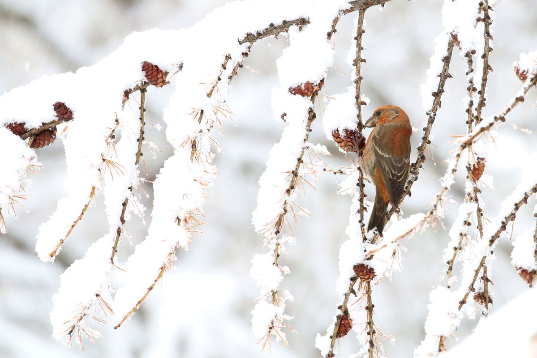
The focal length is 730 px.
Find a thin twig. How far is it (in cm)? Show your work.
Position in the image: (426, 132)
Edges: (375, 241), (453, 42)
Span in pixels = √((453 − 375)² + (241 − 42)²) = 214 px
True span ≈ 26.0 cm
Depth = focal length × true span ÷ span in pixels = 730 × 26.0 ÷ 214 = 88.7 cm
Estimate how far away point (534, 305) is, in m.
0.502
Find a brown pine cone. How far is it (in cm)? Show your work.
Position in the image: (349, 140)
Edges: (332, 134), (364, 145)
Span in pixels = √((364 − 332)² + (145 − 134)²) = 34 px
True span ≈ 4.1 cm
Depth = focal length × true span ÷ span in pixels = 730 × 4.1 ÷ 34 = 88.0 cm
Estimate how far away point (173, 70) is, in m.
0.829
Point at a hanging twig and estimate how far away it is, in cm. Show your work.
Position in the image: (131, 187)
Edges: (113, 261), (145, 89)
Span in pixels = √((145 − 113)² + (261 − 89)²) = 175 px
True span ≈ 18.5 cm
Depth = focal length × true span ÷ span in pixels = 730 × 18.5 ÷ 175 = 77.2 cm
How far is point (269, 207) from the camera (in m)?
0.791
